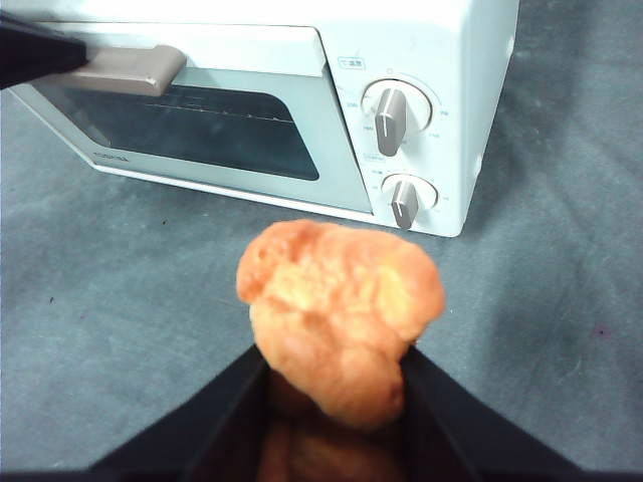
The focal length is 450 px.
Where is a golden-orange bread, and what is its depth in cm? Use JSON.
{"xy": [343, 296], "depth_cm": 9.9}
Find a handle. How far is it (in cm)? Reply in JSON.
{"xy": [124, 70], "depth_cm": 24.3}
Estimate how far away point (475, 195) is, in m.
0.371
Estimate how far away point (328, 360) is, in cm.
9.2
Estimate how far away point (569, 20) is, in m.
0.443
